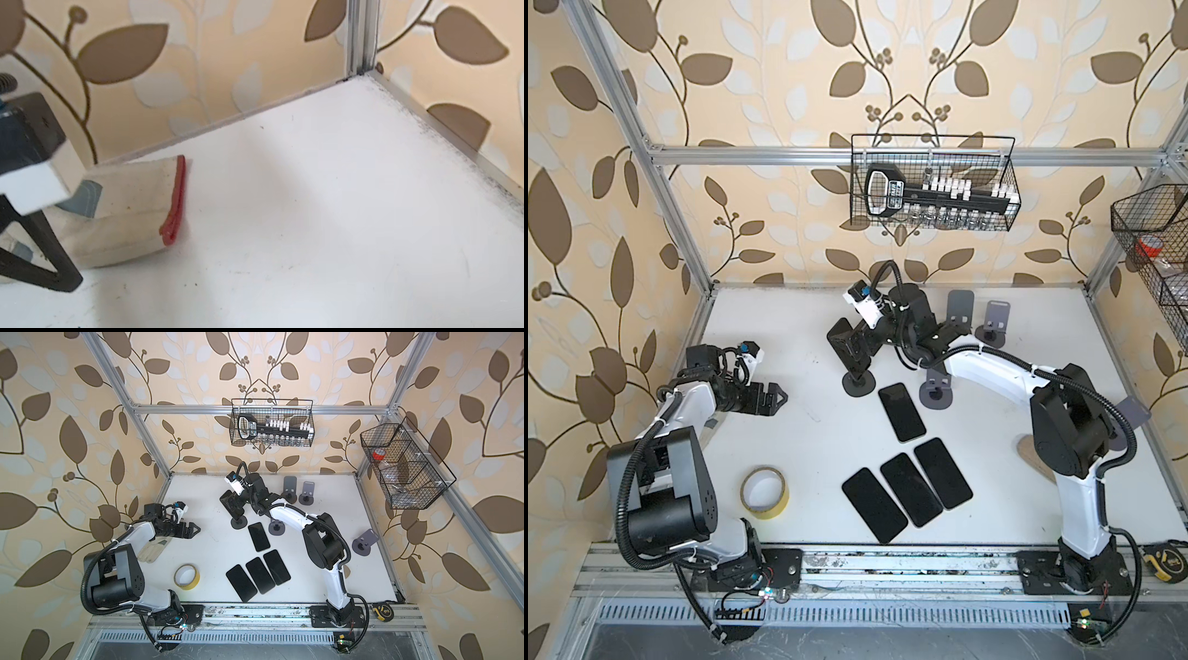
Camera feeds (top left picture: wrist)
Question: How far do you reckon the spot at pixel (x=315, y=265) is from the spot at pixel (x=421, y=195) in millimetres?
Answer: About 135 mm.

Question: The spot at pixel (x=313, y=99) or the spot at pixel (x=315, y=265): which one is nearer the camera?
Answer: The spot at pixel (x=315, y=265).

Question: In this picture, how far from the camera is the spot at pixel (x=266, y=239) in millimetres?
Answer: About 379 mm.

Question: How far into the scene is the spot at pixel (x=421, y=195), counting from the camera in millimetres?
Answer: About 392 mm.

Question: If you measured from the camera, would the spot at pixel (x=11, y=20) or the spot at pixel (x=462, y=221) be closer?
Answer: The spot at pixel (x=462, y=221).

Question: Estimate, in the real 3D scene, the distance from the spot at pixel (x=416, y=188) to the spot at pixel (x=11, y=20). (Unit: millimetres)
Answer: About 431 mm.

Question: Does the spot at pixel (x=416, y=188) lie beyond 900 mm of the camera?
Answer: No.

